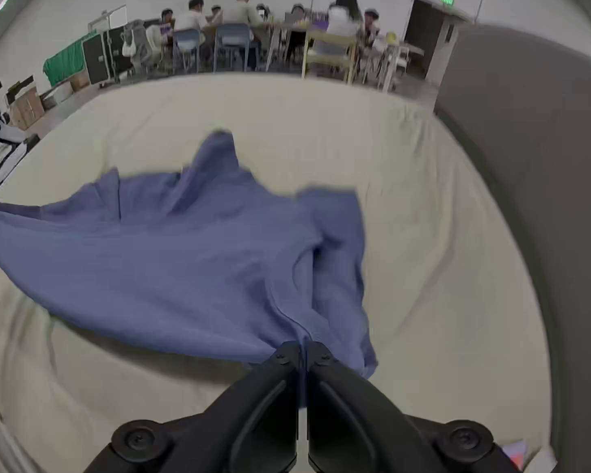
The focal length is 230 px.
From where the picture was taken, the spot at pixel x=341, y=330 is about 167 mm away.
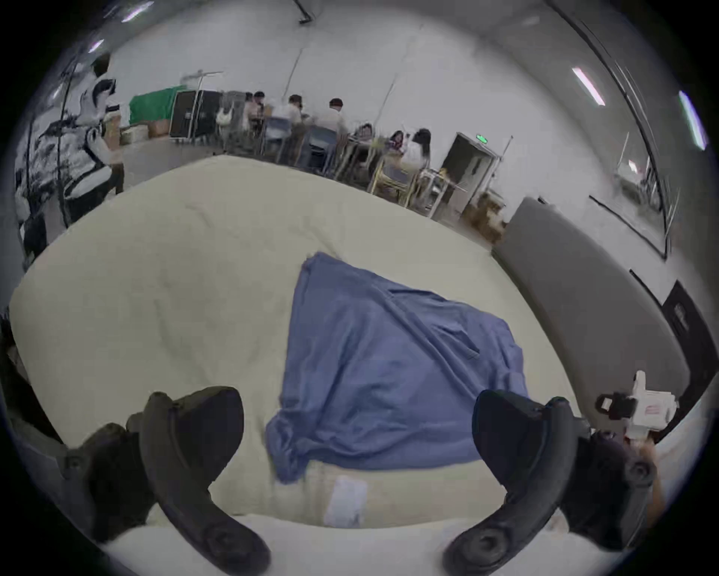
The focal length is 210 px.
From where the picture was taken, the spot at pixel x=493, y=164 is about 4825 mm away.
